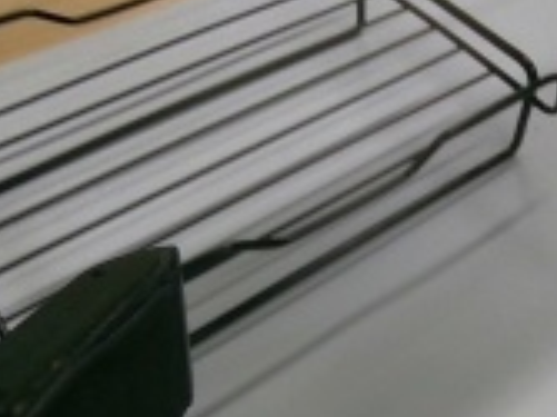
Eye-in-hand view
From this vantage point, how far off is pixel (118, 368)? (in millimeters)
78 millimeters
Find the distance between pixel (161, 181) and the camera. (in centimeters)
29.3 centimeters
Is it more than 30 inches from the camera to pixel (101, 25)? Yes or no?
no
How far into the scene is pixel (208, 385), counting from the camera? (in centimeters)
23.1 centimeters
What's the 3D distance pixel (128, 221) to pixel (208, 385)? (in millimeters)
78 millimeters
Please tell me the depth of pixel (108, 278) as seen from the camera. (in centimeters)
8.9 centimeters
